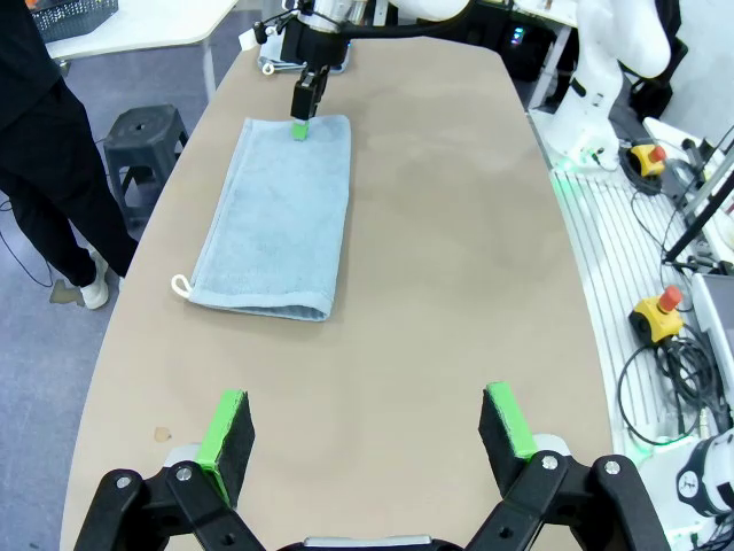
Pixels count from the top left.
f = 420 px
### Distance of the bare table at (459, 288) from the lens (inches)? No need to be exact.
It's 20 inches away.

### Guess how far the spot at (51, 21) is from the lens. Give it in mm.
That's 812 millimetres.

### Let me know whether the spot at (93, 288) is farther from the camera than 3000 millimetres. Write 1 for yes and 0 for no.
0

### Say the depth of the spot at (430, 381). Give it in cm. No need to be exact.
Close to 43 centimetres.

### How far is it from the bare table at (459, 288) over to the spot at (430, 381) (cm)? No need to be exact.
13 centimetres

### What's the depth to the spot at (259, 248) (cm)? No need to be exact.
Around 50 centimetres.

